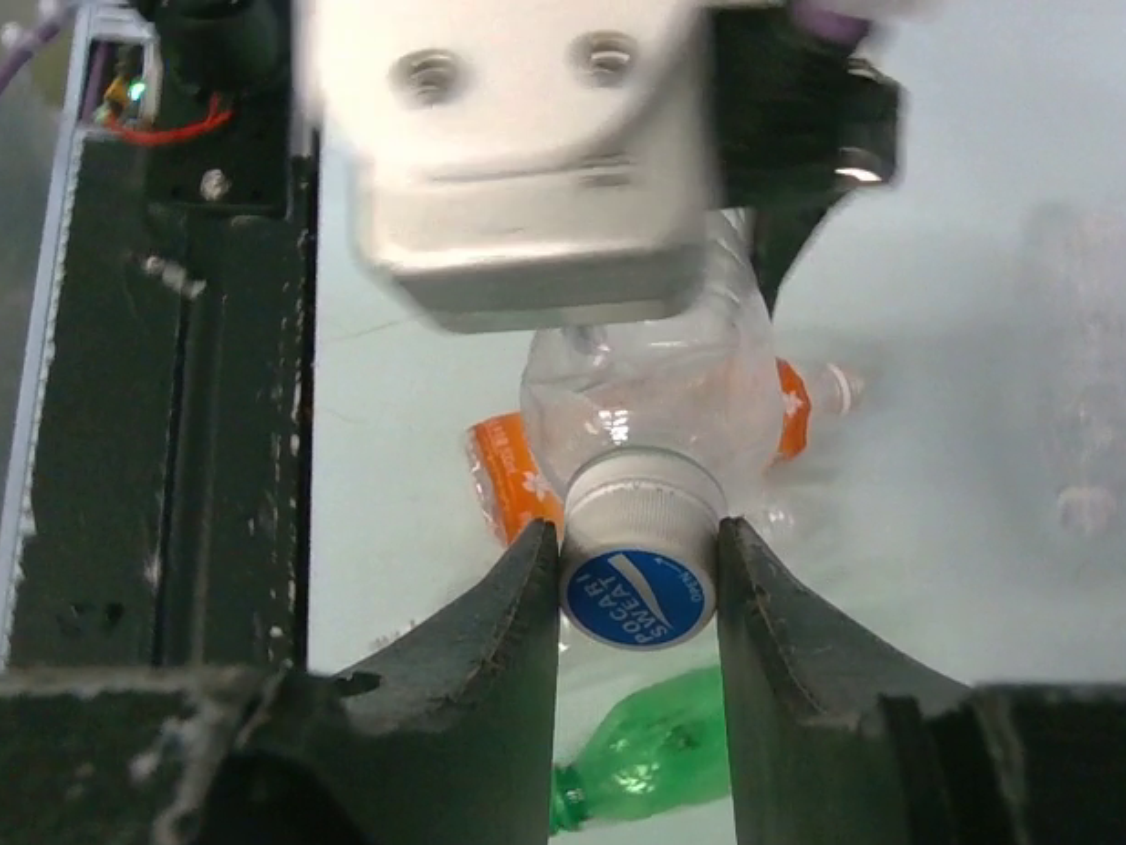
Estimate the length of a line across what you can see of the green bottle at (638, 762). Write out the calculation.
Real size ≈ 5.3 cm
Endpoints: (622, 700), (652, 815)
Apparent size = √((652 − 622)² + (815 − 700)²) = 119 px
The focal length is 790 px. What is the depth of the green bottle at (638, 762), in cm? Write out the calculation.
Depth = focal length × real size / apparent size = 790 × 5.3 / 119 = 35.2 cm
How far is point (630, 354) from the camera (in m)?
0.16
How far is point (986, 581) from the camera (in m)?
0.47
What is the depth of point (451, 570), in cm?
40.3
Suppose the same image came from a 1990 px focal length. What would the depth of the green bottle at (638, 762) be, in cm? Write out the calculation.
Depth = focal length × real size / apparent size = 1990 × 5.3 / 119 = 88.6 cm
